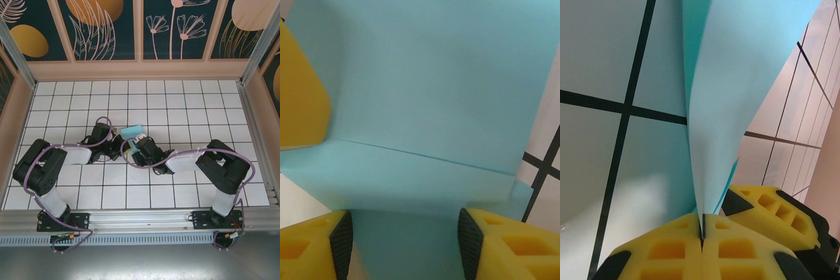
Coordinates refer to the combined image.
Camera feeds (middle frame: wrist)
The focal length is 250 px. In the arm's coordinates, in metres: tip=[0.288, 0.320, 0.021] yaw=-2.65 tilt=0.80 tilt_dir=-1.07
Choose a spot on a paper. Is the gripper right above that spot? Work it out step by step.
Paper: at (438, 72)
Going straight down, the gripper lands at: (405, 222)
Gap right in the picture ≈ 0.015 m
Gap up in the picture ≈ 0.058 m
Picture right, in the arm's axes = (cos(yaw), sin(yaw)) = (cos(-2.65), sin(-2.65)) = (-0.882, -0.472)
Picture up, in the arm's axes = (-sin(yaw), cos(yaw)) = (0.472, -0.882)
Move = gap right × picture right + gap up × picture up = 0.015 × (-0.882, -0.472) + 0.058 × (0.472, -0.882) = (0.014, -0.058) m
Target = tip + move = (0.288, 0.320) + (0.014, -0.058) = (0.302, 0.262) m
Length of the move = √(0.014² + (-0.058)²) = 0.060 m
Lined up (within 0.02 m)? 0.060 ≥ 0.02, so no
